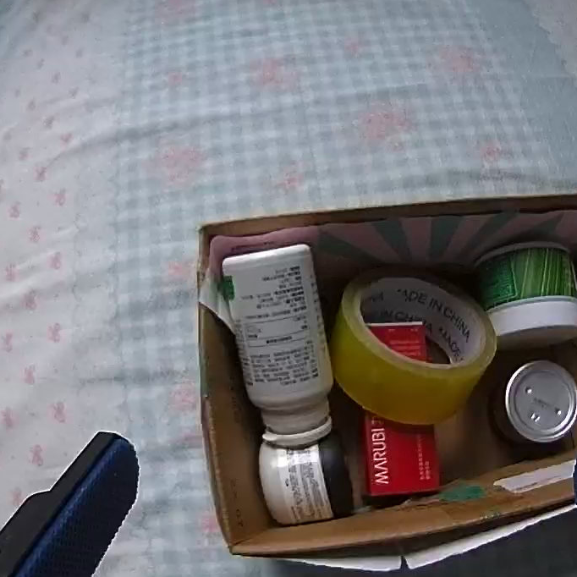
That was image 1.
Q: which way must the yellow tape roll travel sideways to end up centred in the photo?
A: left
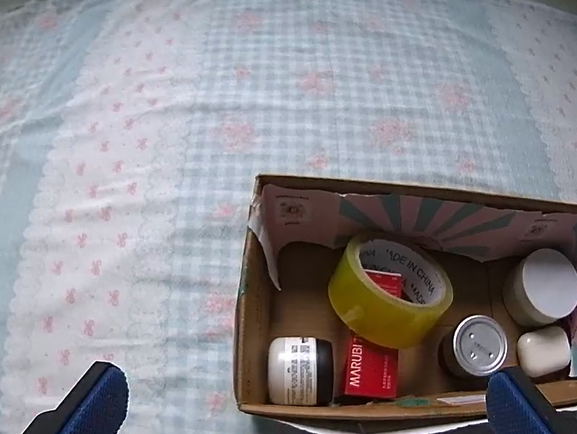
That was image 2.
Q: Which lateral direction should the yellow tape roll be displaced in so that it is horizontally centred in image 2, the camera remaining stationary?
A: left
